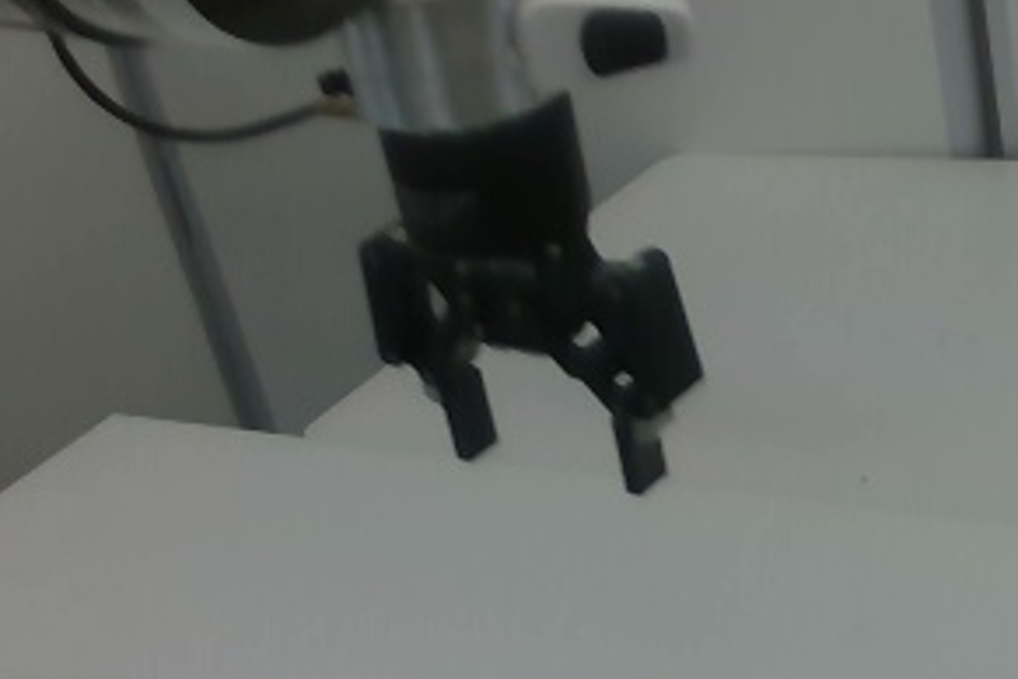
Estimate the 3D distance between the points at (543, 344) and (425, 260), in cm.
6.5
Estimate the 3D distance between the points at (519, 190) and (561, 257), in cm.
3.4
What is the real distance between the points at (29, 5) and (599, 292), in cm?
22.7
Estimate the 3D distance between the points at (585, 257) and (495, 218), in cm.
4.6
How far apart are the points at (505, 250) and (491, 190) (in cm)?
2.4
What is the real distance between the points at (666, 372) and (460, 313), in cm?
8.8
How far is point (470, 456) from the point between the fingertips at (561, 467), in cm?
4.4
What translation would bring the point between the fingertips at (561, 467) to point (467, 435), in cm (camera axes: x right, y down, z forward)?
-4.2, -1.4, 1.1
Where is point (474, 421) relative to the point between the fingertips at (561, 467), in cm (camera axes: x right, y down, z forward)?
-3.9, -2.0, 1.3
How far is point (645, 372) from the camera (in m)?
0.827
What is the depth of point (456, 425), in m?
0.908
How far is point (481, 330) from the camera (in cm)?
86.5
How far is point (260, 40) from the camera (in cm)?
68.6
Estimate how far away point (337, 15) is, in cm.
69.9
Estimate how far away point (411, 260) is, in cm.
87.4
